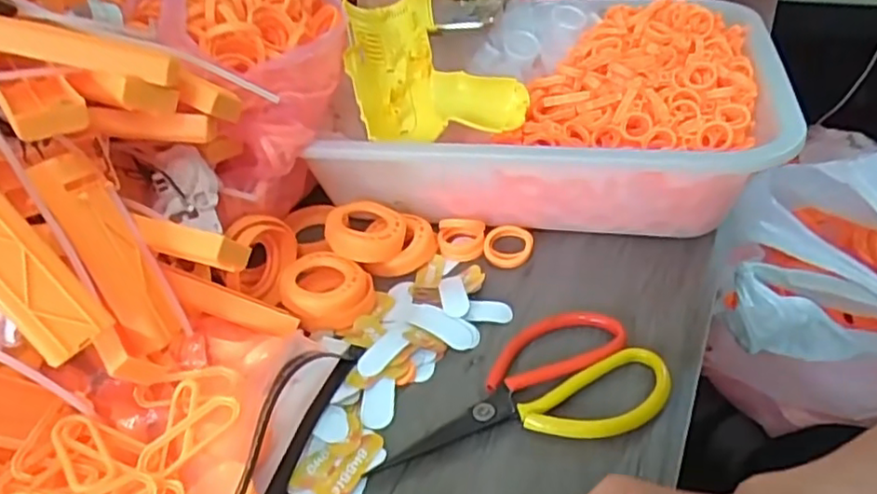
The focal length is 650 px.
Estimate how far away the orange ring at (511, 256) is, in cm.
48.1
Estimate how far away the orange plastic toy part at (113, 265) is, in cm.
34.4
